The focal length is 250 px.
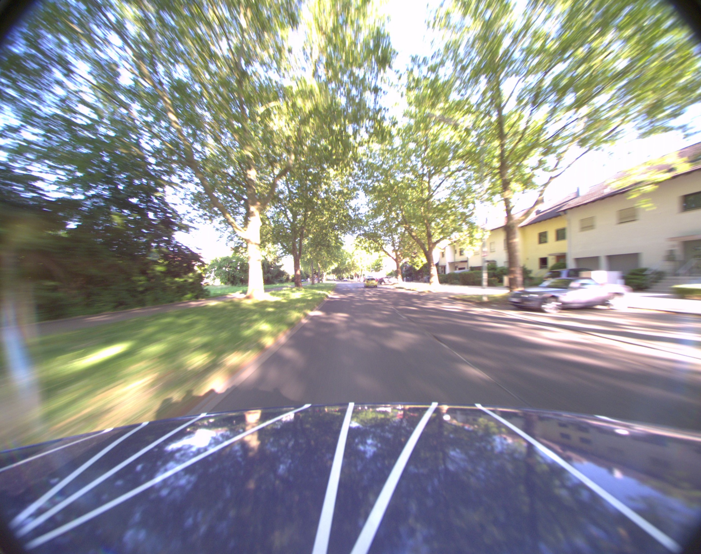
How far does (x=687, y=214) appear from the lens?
1428cm

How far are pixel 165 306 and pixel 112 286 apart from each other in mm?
2522

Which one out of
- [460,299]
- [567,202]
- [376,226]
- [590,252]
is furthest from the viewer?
[376,226]

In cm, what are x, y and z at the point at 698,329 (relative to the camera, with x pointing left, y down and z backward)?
(-922, 131, -654)

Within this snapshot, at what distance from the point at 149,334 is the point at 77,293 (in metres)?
8.84

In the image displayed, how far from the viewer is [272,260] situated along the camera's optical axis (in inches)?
2541

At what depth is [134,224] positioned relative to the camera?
13991 millimetres

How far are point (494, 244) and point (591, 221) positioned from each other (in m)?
13.1

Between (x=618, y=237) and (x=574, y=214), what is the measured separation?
4.24 m

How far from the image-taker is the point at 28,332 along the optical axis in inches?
292

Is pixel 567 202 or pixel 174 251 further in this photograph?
pixel 567 202

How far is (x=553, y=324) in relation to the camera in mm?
7712

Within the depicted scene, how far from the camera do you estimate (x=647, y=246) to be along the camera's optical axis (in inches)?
636

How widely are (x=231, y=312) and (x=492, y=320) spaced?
10739 millimetres

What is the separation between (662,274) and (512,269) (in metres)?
10.9

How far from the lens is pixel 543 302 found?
8798mm

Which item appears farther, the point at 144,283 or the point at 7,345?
the point at 144,283

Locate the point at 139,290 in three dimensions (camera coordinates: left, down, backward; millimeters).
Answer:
(12316, 621, -14253)

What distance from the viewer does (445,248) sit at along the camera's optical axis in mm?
44372

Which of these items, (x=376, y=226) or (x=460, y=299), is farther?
(x=376, y=226)

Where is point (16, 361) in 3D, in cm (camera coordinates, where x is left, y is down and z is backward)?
(633, 154, -465)

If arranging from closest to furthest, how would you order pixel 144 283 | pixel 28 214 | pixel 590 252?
pixel 28 214
pixel 144 283
pixel 590 252

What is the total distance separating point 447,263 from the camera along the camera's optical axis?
144 feet
